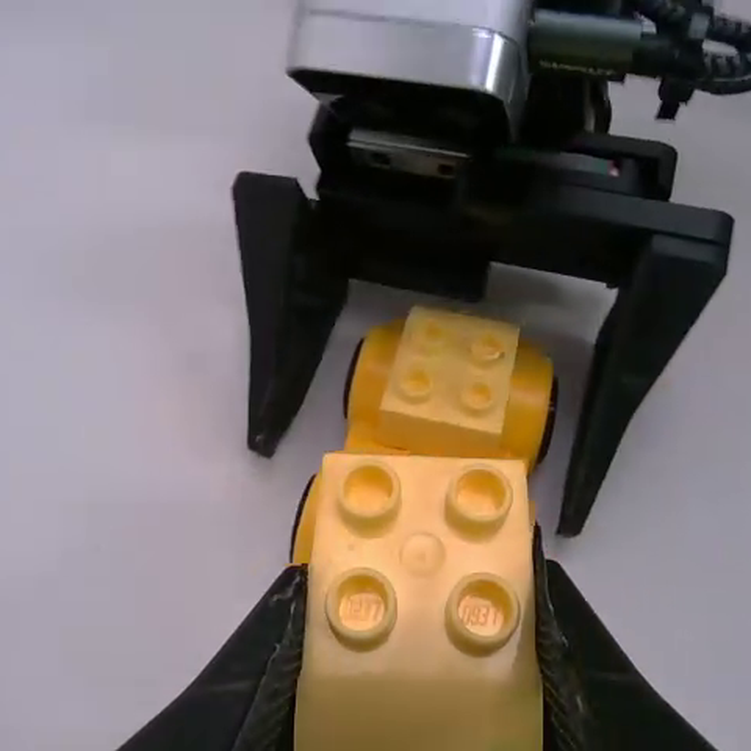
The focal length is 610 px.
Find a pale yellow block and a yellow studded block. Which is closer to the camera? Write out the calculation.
Pale yellow block: pixel (445, 395), depth ~ 15.8 cm
Yellow studded block: pixel (438, 562), depth ~ 8.8 cm
Depths: 8.8 < 15.8
Answer: yellow studded block
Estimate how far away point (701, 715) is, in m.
0.151
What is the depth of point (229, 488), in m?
0.184
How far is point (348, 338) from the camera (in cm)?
21.7
